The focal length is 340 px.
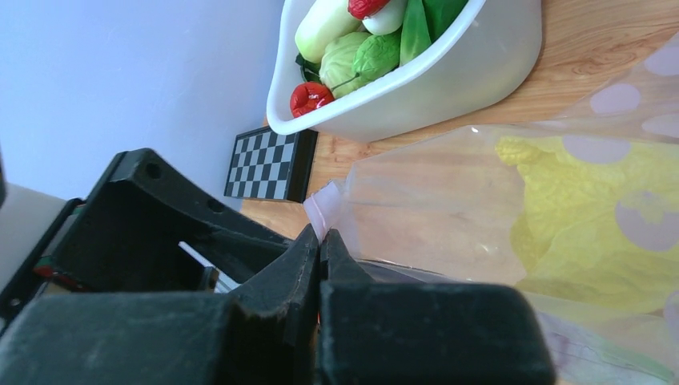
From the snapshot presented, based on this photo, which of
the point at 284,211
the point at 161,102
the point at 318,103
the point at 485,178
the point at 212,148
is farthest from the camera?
the point at 212,148

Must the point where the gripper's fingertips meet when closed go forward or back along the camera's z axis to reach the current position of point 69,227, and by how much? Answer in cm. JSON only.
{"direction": "back", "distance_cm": 2.2}

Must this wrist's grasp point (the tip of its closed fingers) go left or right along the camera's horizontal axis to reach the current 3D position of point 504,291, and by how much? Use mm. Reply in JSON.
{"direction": "right", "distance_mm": 23}

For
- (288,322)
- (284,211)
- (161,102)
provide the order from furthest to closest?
(161,102)
(284,211)
(288,322)

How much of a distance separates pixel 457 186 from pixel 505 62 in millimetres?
135

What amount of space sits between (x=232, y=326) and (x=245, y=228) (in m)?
0.133

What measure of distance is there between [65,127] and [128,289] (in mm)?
713

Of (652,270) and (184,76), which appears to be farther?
(184,76)

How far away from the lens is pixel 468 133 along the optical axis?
389mm

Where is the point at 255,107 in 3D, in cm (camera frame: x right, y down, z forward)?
(-21.1, -21.7, 90.2)

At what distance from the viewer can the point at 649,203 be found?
25.1 cm

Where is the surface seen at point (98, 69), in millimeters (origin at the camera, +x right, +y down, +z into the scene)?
(-484, -247, 693)

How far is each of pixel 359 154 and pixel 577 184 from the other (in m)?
0.309

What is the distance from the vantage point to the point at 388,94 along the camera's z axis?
0.330 m

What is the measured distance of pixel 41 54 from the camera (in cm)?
63.9

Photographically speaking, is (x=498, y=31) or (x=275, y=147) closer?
(x=498, y=31)

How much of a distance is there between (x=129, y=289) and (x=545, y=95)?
381mm

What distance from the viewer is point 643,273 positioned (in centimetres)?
23.8

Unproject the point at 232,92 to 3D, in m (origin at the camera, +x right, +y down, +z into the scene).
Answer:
(-0.261, -0.246, 0.863)

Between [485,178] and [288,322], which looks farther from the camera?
[485,178]

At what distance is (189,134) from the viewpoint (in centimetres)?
81.1

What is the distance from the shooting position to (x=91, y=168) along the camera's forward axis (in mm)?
703

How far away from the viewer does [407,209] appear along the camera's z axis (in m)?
0.416

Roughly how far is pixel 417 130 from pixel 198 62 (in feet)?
1.967

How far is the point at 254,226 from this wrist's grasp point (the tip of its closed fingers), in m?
0.041

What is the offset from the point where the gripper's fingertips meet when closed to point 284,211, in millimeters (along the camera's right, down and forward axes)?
(-96, 23, 532)

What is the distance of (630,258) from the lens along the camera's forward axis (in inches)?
9.61
